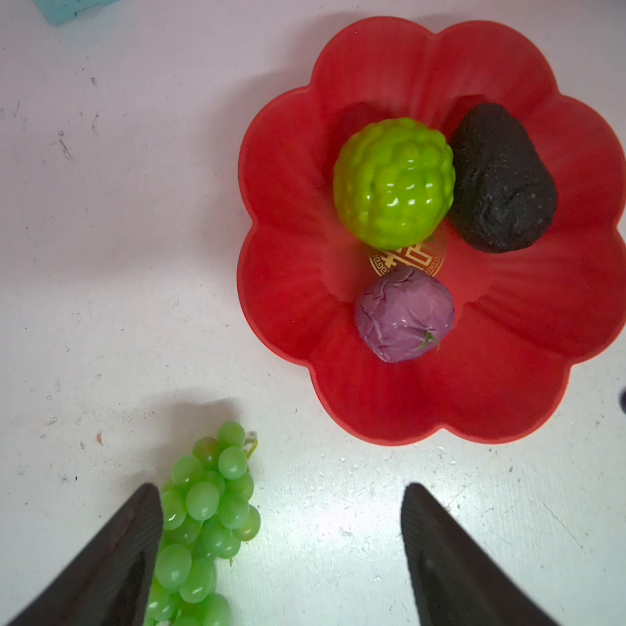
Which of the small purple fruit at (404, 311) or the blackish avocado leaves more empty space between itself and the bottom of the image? The blackish avocado.
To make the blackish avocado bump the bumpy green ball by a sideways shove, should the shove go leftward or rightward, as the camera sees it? Leftward.
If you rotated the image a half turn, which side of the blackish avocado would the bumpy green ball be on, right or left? Right.
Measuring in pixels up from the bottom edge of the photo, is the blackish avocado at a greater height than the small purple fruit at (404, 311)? Yes.
